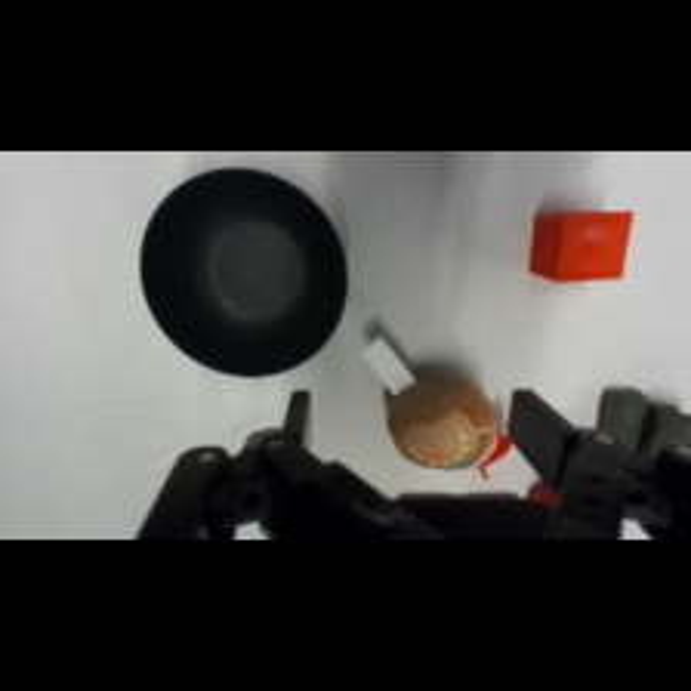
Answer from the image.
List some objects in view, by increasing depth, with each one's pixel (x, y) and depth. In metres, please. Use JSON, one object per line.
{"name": "red box", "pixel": [587, 248], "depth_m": 0.313}
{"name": "white block", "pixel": [384, 362], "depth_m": 0.361}
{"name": "black bowl", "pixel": [245, 273], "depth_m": 0.372}

